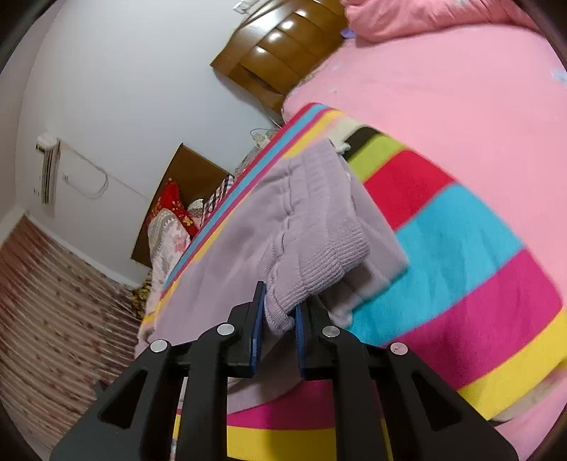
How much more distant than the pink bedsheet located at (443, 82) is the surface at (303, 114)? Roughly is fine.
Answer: 18 cm
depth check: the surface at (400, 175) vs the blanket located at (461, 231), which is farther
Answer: the surface at (400, 175)
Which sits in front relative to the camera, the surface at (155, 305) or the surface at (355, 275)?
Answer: the surface at (355, 275)
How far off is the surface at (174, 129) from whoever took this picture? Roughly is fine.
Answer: 138 cm
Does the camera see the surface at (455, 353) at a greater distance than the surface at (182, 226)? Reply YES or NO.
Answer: NO
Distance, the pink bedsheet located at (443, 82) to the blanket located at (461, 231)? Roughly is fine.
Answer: 38 cm
